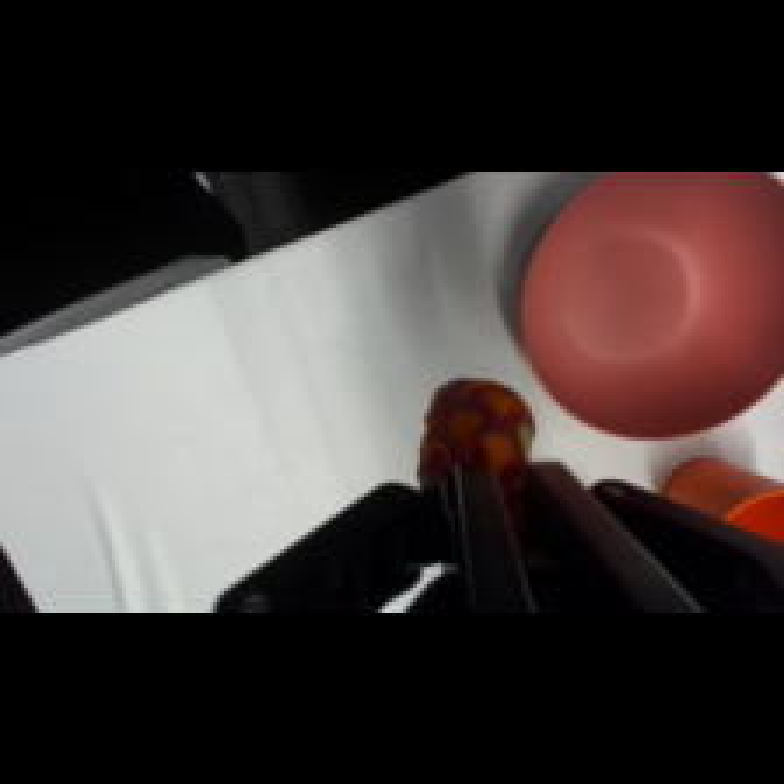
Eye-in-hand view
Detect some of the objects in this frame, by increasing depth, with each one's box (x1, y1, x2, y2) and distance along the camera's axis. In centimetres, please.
- orange cup: [665, 458, 784, 546], 29.4 cm
- pink bowl: [522, 172, 784, 438], 31.5 cm

